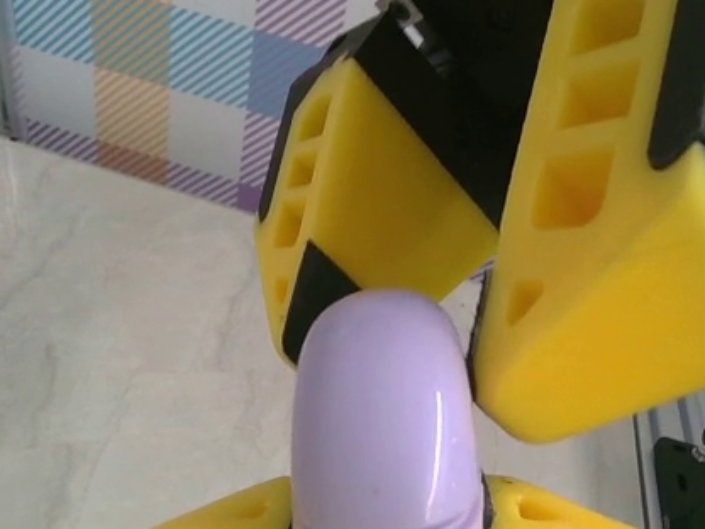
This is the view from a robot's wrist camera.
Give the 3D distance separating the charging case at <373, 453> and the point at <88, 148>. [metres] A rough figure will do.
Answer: roughly 0.81 metres
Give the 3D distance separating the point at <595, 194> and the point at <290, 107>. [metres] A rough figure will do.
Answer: roughly 0.08 metres
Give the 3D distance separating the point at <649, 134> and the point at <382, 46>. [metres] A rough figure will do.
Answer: roughly 0.08 metres
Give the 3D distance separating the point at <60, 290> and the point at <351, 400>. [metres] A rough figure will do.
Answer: roughly 0.54 metres
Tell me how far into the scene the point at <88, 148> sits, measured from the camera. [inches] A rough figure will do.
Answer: roughly 31 inches
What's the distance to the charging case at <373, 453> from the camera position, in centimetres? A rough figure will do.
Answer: roughly 6 centimetres
